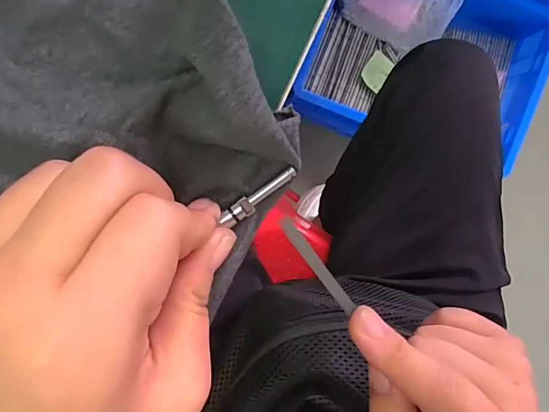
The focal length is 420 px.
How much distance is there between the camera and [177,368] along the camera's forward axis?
0.424ft

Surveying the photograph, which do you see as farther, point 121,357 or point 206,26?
point 206,26

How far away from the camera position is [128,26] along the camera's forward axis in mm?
145

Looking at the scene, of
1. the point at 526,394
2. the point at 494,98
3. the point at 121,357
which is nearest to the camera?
the point at 121,357

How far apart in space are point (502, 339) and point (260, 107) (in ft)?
0.537

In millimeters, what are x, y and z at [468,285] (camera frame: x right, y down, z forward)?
(181, 74, 382)

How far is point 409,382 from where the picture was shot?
16.0 centimetres

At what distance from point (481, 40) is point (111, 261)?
0.832m

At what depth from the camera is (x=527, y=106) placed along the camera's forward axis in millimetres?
690

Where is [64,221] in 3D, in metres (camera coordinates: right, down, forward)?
(-0.050, 0.004, 0.104)

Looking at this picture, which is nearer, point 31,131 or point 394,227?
point 31,131

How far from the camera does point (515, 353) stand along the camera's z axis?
0.632ft

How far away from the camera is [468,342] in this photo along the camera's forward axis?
0.195m

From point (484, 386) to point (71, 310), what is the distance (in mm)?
158

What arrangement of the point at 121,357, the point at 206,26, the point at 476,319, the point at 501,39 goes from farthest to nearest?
the point at 501,39 > the point at 476,319 > the point at 206,26 > the point at 121,357

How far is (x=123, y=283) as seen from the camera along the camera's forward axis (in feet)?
0.335

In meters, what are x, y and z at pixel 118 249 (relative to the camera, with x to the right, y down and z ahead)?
(-0.038, 0.011, 0.105)

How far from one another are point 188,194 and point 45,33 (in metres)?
0.072

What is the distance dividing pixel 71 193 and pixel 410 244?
0.347 meters

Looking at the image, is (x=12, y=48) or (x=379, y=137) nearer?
(x=12, y=48)

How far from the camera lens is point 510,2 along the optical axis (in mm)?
691

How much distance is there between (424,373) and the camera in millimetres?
159

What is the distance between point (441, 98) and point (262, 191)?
13.09 inches
